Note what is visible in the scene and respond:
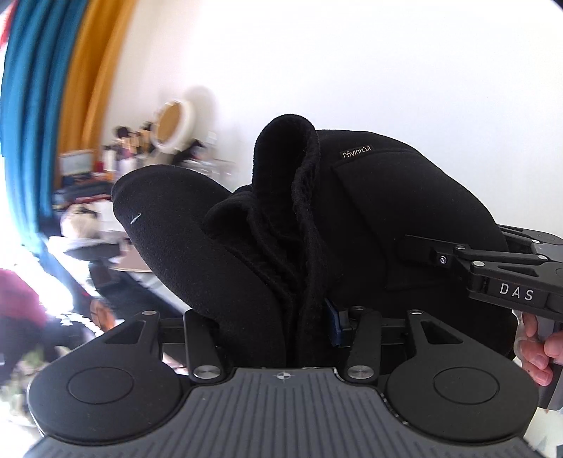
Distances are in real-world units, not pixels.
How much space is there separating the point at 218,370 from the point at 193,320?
34 millimetres

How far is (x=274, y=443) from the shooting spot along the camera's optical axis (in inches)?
1.48

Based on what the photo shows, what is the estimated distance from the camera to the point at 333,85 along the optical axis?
29.30 inches

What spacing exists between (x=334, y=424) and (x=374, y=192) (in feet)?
0.481

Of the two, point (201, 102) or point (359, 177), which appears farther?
point (201, 102)

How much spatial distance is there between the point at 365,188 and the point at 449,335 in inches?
4.40

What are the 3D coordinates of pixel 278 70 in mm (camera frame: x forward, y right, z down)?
(804, -16, -576)

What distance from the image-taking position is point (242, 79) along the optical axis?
2.843 ft

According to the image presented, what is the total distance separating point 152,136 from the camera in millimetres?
943

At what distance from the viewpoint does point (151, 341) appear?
0.228 feet

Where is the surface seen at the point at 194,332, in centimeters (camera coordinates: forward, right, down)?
(8.2, -3.0, 3.4)

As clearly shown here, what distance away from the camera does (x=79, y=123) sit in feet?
2.628

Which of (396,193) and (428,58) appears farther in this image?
(428,58)

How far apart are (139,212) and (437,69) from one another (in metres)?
0.870

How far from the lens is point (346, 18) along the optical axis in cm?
65.4

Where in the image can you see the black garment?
(369, 218)

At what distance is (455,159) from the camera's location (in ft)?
2.085

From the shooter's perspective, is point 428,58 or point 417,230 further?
point 428,58

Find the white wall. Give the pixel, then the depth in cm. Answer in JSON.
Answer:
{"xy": [387, 70], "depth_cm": 65.5}
